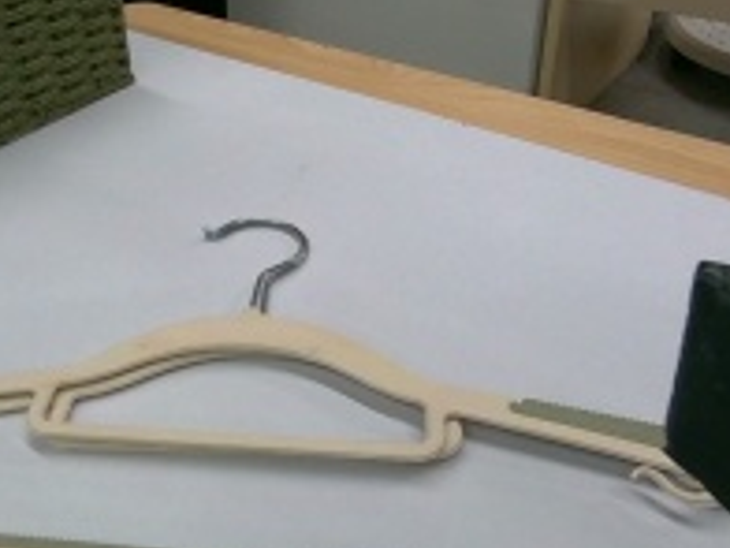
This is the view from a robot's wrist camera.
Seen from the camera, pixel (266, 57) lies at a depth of 24.4 inches.
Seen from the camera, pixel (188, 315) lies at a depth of 13.9 inches.
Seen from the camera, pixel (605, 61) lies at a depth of 72.3 inches.
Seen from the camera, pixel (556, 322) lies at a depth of 13.9 inches.
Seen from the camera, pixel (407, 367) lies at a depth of 12.9 inches.
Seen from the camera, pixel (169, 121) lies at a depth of 19.7 inches.
